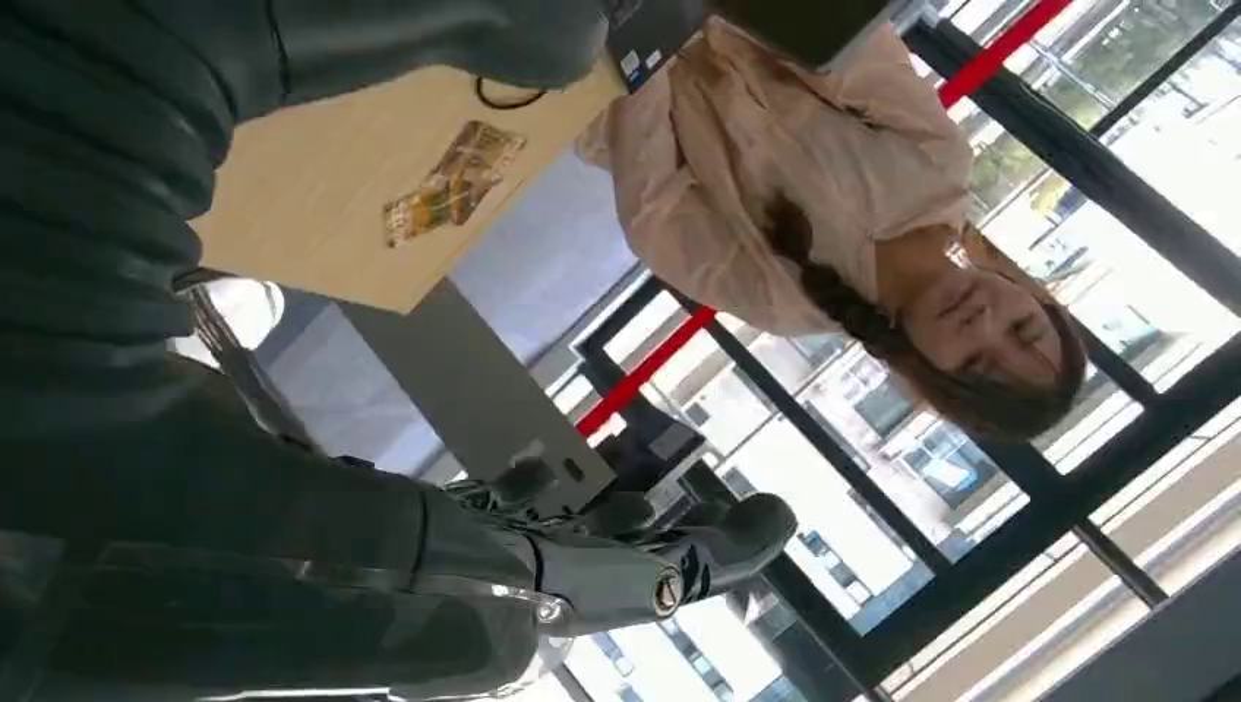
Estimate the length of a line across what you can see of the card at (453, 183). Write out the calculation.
True span ≈ 14.3 cm
Opposite edges: (390, 247), (507, 131)
Span in pixels = sqrt((507 - 390)^2 + (247 - 131)^2) = 165 px
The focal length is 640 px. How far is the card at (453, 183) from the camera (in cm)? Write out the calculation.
Distance = focal length * true span / span in pixels = 640 * 14.3 / 165 = 55.5 cm
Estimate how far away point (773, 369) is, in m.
3.36
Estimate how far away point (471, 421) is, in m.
1.12
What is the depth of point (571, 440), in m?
1.09
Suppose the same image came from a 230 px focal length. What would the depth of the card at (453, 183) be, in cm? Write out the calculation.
Distance = focal length * true span / span in pixels = 230 * 14.3 / 165 = 19.9 cm
